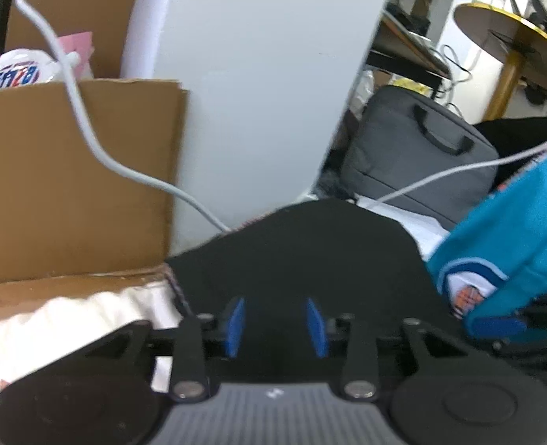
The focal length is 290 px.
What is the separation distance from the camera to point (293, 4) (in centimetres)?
23.8

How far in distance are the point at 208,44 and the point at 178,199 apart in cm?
16.6

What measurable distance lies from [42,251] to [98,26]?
41.5cm

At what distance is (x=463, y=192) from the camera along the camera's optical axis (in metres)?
0.630

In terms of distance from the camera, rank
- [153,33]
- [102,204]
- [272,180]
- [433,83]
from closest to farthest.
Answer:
[153,33], [102,204], [272,180], [433,83]

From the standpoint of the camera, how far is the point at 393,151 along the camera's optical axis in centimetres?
64.8

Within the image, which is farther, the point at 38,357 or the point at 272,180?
the point at 272,180

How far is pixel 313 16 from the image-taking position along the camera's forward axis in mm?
256

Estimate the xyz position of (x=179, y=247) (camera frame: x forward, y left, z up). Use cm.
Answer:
(35.0, 11.6, -3.0)

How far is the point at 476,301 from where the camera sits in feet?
0.864

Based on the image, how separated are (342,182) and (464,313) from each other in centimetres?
47.2

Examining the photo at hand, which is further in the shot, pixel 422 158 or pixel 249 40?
pixel 422 158

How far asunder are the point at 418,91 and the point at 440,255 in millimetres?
550

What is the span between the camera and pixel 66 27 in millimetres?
336

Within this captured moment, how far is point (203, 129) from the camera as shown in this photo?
277mm

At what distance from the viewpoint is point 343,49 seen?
30.0 cm

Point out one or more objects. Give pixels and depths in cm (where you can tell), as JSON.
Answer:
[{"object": "black garment", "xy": [297, 256]}, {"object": "grey laptop bag", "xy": [420, 153], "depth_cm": 62.7}, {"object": "white panel", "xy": [262, 74], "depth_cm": 27.6}, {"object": "teal garment", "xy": [522, 232], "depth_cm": 20.6}, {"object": "cardboard box", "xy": [64, 177], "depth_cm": 22.3}, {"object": "round yellow-rimmed table", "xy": [514, 42]}]

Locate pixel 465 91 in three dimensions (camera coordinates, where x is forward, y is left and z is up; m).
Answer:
(1.272, -1.079, 0.752)
